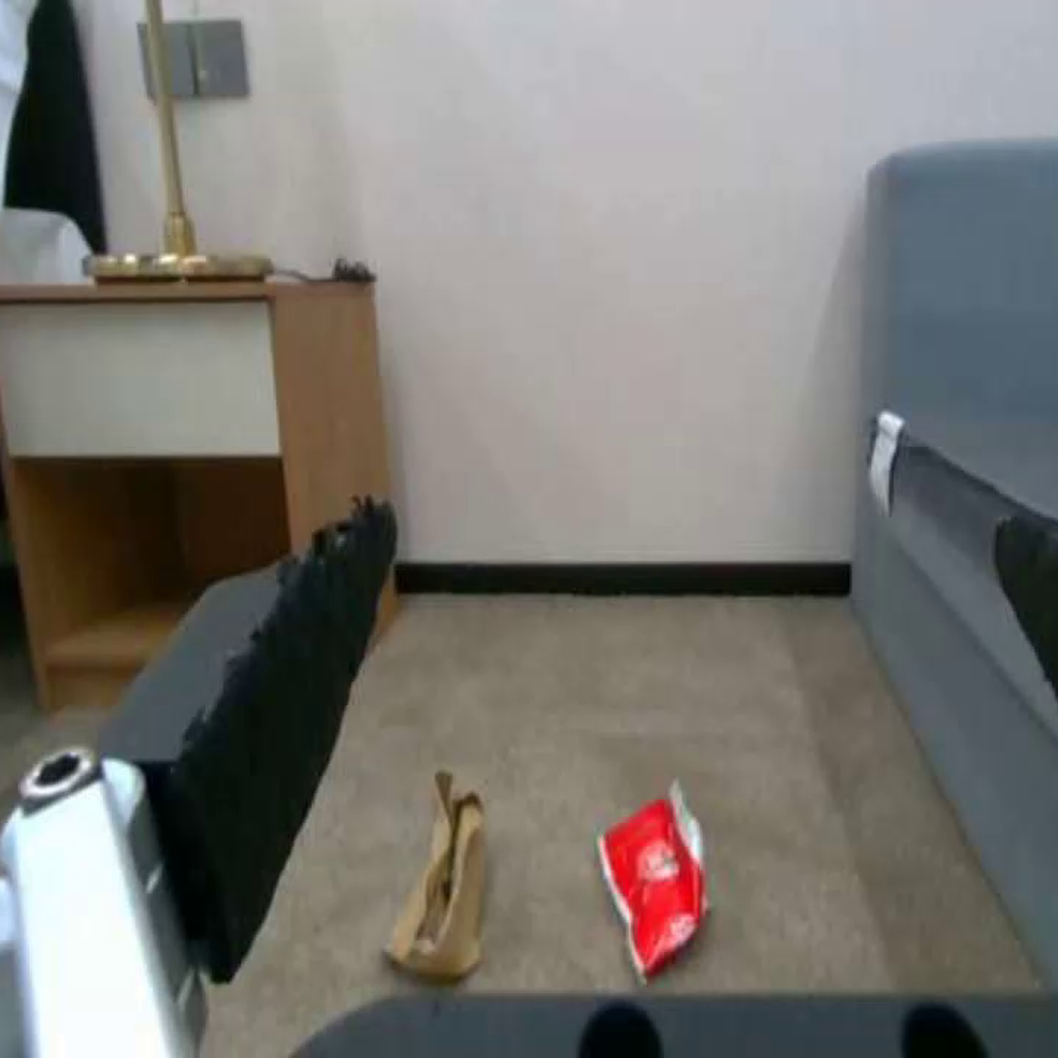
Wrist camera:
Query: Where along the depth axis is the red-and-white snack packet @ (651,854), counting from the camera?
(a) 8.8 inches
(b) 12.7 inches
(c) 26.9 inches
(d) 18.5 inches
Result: c
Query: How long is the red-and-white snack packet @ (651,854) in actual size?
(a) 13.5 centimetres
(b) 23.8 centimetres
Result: a
